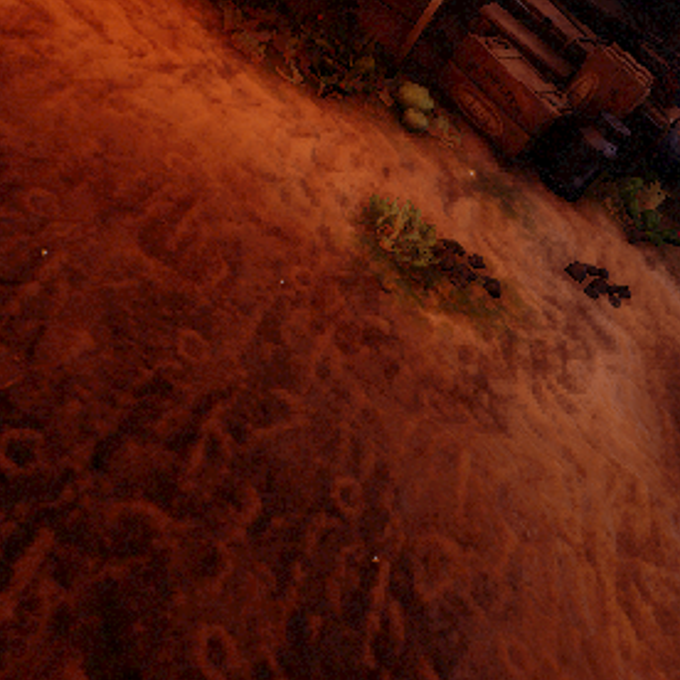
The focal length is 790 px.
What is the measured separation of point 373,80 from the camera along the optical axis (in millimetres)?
6662

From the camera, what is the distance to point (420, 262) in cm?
500

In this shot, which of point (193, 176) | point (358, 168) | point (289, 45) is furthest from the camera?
point (289, 45)

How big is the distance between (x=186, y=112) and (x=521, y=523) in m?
3.14

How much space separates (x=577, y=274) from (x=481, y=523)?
3.09 metres

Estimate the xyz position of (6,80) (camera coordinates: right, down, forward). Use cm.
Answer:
(-176, -137, 422)

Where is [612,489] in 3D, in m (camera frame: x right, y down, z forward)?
(1.61, 0.88, 4.62)

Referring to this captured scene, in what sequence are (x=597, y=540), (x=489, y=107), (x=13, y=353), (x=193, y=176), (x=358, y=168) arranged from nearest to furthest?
(x=13, y=353)
(x=597, y=540)
(x=193, y=176)
(x=358, y=168)
(x=489, y=107)

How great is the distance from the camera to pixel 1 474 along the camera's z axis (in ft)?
9.03

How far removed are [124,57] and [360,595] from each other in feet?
11.8

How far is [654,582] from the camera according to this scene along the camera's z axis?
4.24m

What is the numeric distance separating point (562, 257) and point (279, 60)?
2743 mm

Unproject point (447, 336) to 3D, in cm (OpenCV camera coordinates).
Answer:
(65, -2, 476)

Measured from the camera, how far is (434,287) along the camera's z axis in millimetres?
5094

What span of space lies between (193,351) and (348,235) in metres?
1.66

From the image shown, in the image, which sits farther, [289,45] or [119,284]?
[289,45]

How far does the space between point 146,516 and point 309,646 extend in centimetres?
78

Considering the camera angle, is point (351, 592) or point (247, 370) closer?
point (351, 592)

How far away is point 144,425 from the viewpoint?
3200 millimetres

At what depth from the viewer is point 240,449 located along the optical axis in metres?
3.37

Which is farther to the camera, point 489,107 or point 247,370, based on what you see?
point 489,107

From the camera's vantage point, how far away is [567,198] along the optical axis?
7.32m

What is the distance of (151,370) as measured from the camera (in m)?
3.39
